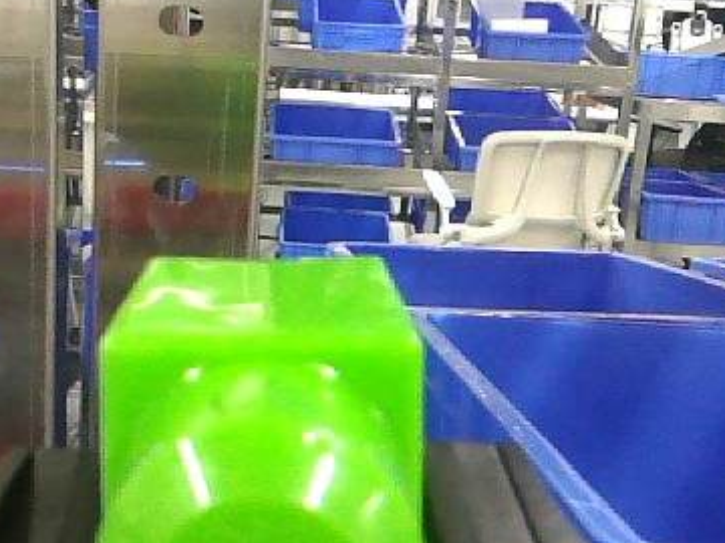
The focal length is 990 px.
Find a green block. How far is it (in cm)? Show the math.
Position in the image: (260, 371)
Edge pixels: (102, 493), (422, 490)
Size in the image = sqrt((422 - 102)^2 + (493 - 490)^2) = 320 px
Real size ≈ 3.0 cm
Depth = focal length * real size / size in the image = 990 * 3.0 / 320 = 9.3 cm
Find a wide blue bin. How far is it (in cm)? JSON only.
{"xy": [671, 453], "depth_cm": 67.2}
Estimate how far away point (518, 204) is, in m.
2.504
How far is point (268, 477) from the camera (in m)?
0.085
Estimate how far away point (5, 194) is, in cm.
26.9
